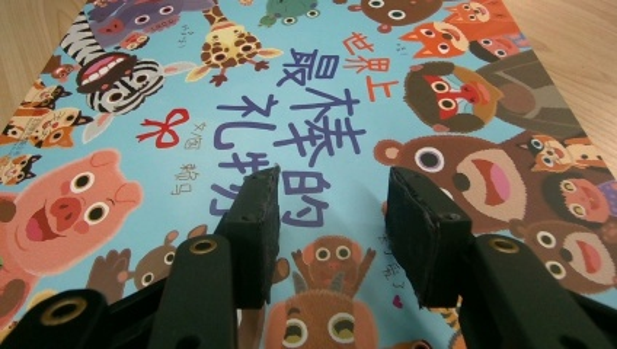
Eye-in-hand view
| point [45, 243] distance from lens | 4.5 inches |
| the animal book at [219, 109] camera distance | 5.7 inches |
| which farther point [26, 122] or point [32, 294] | point [26, 122] |
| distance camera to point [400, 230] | 3.3 inches |
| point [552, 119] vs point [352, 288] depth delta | 1.2 inches |
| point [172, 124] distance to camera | 5.6 inches |
